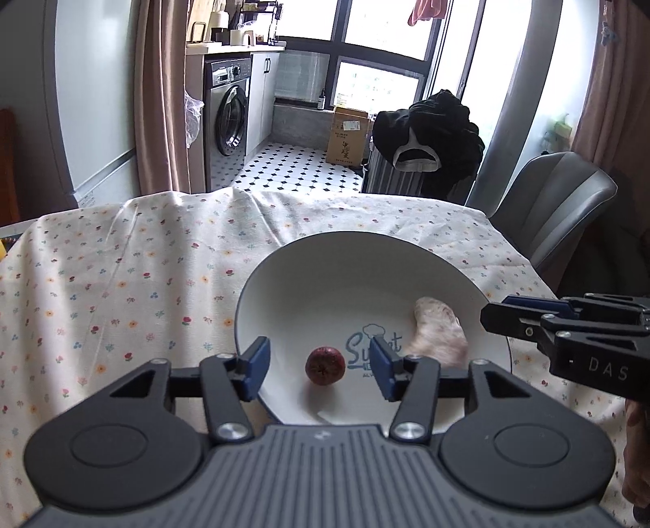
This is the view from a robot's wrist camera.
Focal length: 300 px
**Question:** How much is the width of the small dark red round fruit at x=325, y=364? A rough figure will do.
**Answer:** About 27 millimetres, judging by the image.

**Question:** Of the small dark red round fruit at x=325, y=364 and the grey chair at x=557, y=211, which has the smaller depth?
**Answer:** The small dark red round fruit sits closer.

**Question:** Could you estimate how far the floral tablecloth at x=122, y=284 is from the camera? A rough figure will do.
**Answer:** 235 millimetres or so.

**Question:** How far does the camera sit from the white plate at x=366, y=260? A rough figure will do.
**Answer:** Around 272 millimetres.

